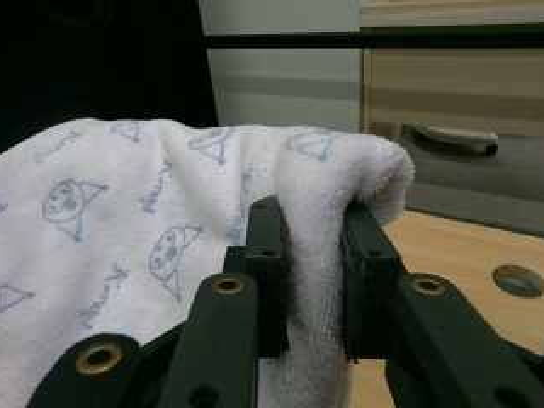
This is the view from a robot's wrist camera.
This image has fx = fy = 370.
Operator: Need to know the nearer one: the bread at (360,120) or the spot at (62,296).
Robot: I can't tell, because I don't see any bread.
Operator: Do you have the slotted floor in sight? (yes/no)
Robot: No.
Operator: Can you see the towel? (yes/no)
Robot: Yes.
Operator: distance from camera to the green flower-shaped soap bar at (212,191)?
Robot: I don't see the green flower-shaped soap bar anywhere in the frame.
